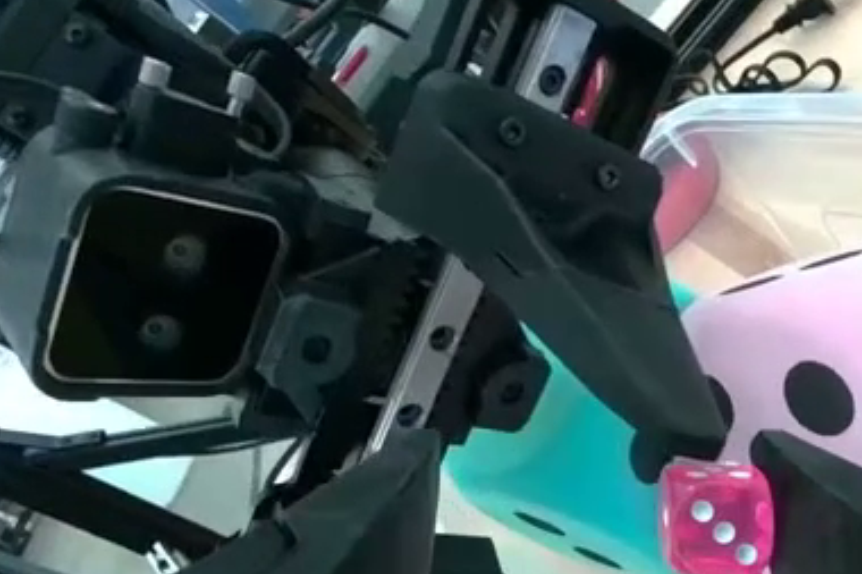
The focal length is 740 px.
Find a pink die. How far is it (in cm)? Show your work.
Location: (715, 495)
Opposite edges: (661, 520), (772, 520)
Size in pixels = 772 − 661 = 111 px
Physical size ≈ 1.5 cm
Depth = focal length × physical size ÷ size in pixels = 740 × 1.5 ÷ 111 = 10.0 cm
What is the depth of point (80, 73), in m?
0.18
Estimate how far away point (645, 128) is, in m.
0.17
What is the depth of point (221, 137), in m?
0.16
